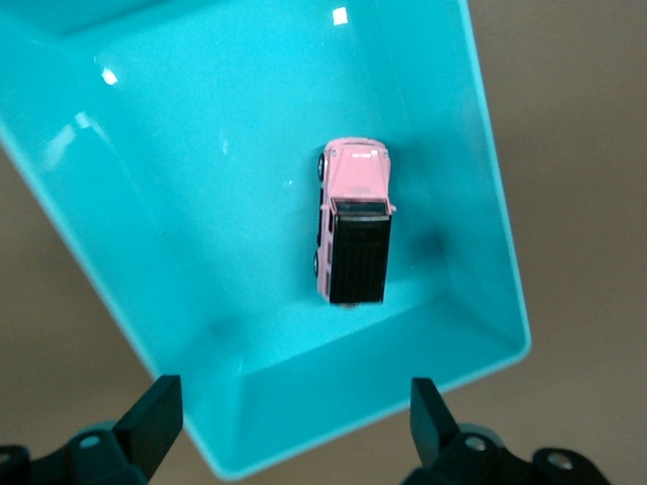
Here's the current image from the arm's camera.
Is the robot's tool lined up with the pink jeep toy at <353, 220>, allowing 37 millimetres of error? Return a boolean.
False
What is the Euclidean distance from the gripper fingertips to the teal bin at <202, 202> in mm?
188 millimetres.
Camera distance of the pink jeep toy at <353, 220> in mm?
271 millimetres.
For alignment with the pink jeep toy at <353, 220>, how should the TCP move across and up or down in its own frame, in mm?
31 millimetres to the right / 63 millimetres up.
